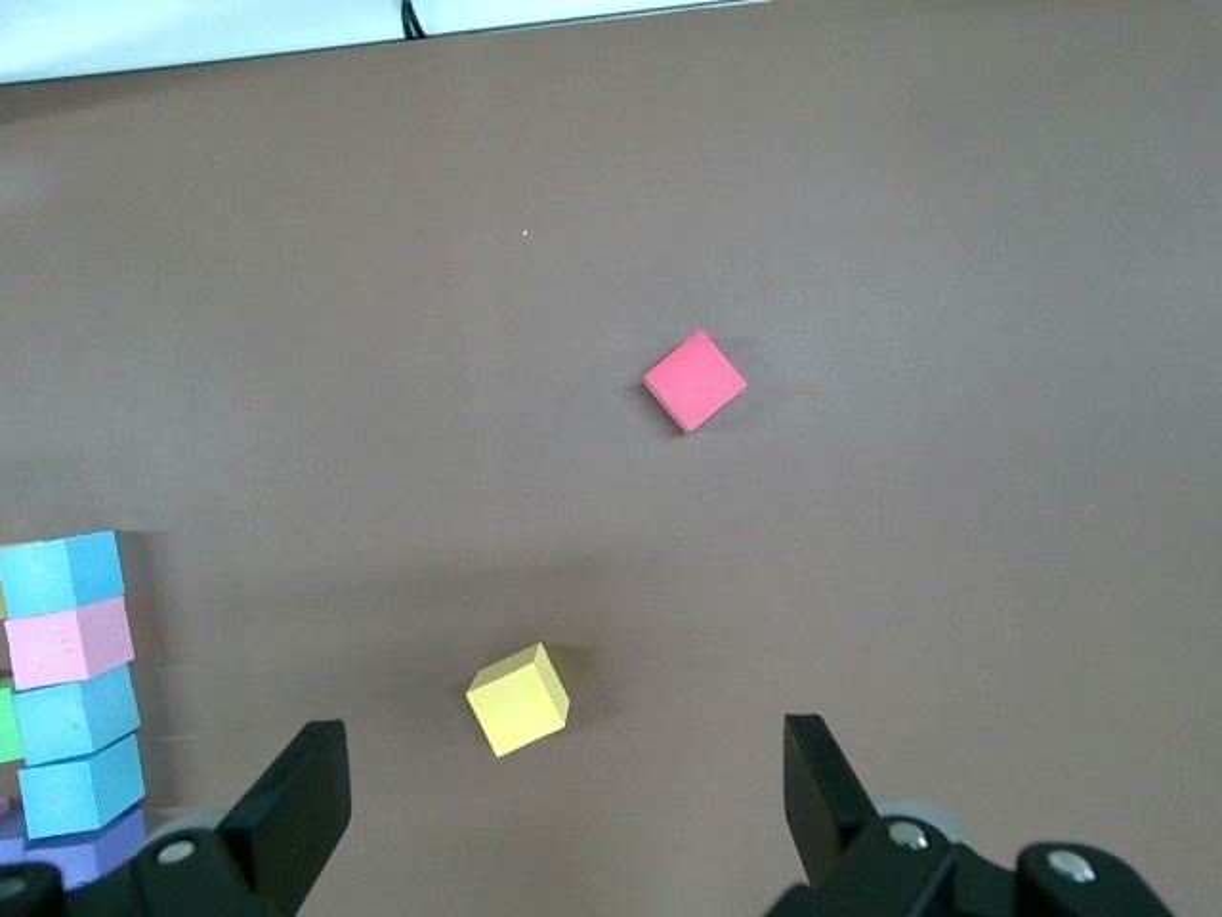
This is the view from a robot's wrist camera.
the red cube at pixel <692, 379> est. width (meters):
0.064
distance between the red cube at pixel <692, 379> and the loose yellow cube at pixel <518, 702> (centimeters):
29.7
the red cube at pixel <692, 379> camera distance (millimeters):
591
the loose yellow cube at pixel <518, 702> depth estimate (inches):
23.6
